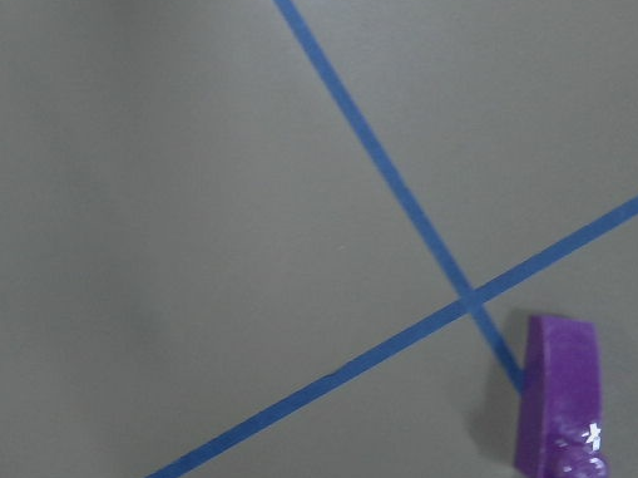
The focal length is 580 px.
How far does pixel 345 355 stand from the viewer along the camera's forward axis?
0.360 metres

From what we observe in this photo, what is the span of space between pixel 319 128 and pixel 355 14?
0.255ft

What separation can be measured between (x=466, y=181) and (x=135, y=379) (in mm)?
242

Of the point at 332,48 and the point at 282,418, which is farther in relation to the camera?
the point at 332,48

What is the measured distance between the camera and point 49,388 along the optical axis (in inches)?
14.05

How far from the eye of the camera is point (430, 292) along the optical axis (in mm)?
364

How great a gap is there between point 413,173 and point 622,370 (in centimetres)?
17.5

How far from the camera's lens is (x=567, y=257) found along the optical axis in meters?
0.367

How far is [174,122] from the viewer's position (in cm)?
37.4

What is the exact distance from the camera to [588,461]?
12.15 inches

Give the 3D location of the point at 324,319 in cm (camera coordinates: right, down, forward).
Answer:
(0.3, 5.0, 36.2)

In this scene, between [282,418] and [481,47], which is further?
[481,47]

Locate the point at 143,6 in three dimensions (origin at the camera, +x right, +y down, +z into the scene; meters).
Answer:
(-0.114, -0.151, 0.382)

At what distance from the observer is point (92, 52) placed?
0.379m

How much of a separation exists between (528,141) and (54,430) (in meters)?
0.348

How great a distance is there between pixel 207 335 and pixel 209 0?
21.6 centimetres

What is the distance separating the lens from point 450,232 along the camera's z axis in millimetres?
368

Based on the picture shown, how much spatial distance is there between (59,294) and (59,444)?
9.4 centimetres

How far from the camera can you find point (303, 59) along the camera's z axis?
14.93 inches

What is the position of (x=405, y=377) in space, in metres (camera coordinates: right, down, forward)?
(0.053, 0.085, 0.359)
